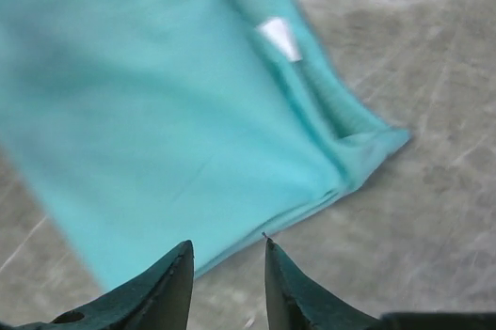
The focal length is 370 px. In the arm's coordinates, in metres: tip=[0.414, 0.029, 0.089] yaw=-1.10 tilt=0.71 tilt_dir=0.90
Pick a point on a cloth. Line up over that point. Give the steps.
Cloth: pixel (159, 117)
Going straight down, the gripper lands at: (270, 213)
Gap right in the image ≈ -0.068 m
Gap up in the image ≈ 0.051 m
Image right, in the arm's axes = (cos(yaw), sin(yaw)) = (cos(-1.10), sin(-1.10)) = (0.454, -0.891)
Image up, in the arm's axes = (-sin(yaw), cos(yaw)) = (0.891, 0.454)
Move = gap right × image right + gap up × image up = -0.068 × (0.454, -0.891) + 0.051 × (0.891, 0.454) = (0.015, 0.084) m
New position = tip + move = (0.414, 0.029) + (0.015, 0.084) = (0.429, 0.113) m
Length of the move = √(0.015² + 0.084²) = 0.085 m
Lined up before the move (within 0.02 m)? 0.085 ≥ 0.02, so no
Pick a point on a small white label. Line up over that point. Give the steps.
Small white label: pixel (276, 30)
Going straight down, the gripper lands at: (270, 213)
Gap right in the image ≈ -0.002 m
Gap up in the image ≈ 0.096 m
Image right, in the arm's axes = (cos(yaw), sin(yaw)) = (cos(-1.10), sin(-1.10)) = (0.454, -0.891)
Image up, in the arm's axes = (-sin(yaw), cos(yaw)) = (0.891, 0.454)
Move = gap right × image right + gap up × image up = -0.002 × (0.454, -0.891) + 0.096 × (0.891, 0.454) = (0.085, 0.045) m
New position = tip + move = (0.414, 0.029) + (0.085, 0.045) = (0.499, 0.074) m
Length of the move = √(0.085² + 0.045²) = 0.096 m
Lined up before the move (within 0.02 m)? 0.096 ≥ 0.02, so no
